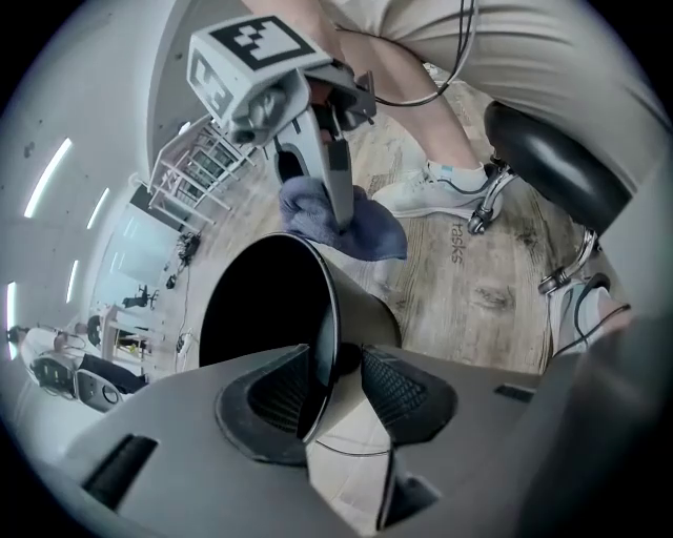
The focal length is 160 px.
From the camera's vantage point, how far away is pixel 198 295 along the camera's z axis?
92.7cm

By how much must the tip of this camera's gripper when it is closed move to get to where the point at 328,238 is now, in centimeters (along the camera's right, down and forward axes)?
(-1.5, -7.7, 1.0)

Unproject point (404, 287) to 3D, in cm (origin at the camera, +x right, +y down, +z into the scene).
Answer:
(14.4, 4.0, 32.5)

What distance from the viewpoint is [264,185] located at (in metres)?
1.033

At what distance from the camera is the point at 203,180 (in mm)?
2283

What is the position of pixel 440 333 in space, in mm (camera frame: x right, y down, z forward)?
(194, 122, 256)

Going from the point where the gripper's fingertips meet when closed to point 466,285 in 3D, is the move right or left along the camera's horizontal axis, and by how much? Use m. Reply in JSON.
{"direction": "right", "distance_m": 0.247}

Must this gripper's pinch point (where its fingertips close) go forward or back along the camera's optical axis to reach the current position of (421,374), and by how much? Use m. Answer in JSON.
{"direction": "back", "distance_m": 0.054}

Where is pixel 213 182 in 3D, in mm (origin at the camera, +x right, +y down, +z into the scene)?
(-2442, -1724, 2448)

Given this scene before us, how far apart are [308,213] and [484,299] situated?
340 mm

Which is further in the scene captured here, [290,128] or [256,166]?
[256,166]

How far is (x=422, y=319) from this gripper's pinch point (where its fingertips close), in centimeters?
24.0

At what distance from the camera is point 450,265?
292 mm

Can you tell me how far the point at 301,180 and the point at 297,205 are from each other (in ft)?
0.065

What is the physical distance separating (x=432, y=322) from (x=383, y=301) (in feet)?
0.363

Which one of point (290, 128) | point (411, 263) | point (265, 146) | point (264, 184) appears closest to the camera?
point (290, 128)

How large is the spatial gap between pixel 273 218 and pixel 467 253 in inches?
30.36

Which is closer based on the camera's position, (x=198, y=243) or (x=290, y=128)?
(x=290, y=128)

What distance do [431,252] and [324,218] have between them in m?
0.304

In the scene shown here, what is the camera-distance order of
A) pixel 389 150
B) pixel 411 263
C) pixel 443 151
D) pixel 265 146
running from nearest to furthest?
pixel 265 146, pixel 443 151, pixel 411 263, pixel 389 150

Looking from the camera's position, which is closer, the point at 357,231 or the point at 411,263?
the point at 357,231

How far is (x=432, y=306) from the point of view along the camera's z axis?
0.926 ft

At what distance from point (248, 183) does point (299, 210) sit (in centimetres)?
164.4

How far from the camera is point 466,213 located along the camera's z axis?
28.5 centimetres

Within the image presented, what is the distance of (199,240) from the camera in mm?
1527

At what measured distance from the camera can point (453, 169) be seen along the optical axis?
0.766 ft

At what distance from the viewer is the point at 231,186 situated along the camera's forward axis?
5.707 ft
